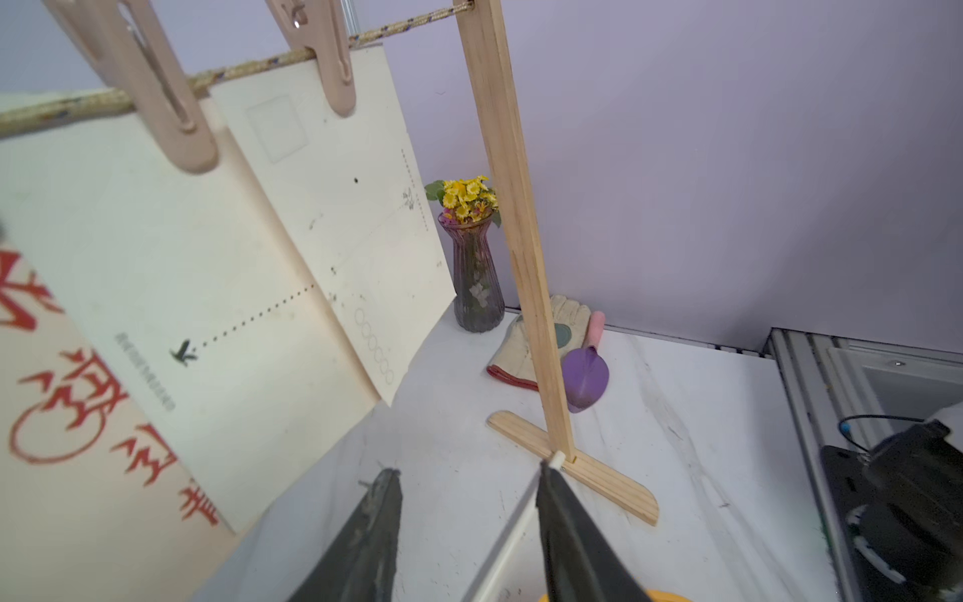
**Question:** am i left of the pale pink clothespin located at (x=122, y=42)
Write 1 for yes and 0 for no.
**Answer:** 0

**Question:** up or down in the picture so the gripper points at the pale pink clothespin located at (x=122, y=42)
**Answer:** up

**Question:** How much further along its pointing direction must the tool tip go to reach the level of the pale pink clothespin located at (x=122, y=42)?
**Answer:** about 41 mm

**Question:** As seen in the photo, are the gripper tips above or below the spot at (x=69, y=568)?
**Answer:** above

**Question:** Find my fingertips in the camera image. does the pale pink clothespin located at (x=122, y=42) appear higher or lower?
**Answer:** higher

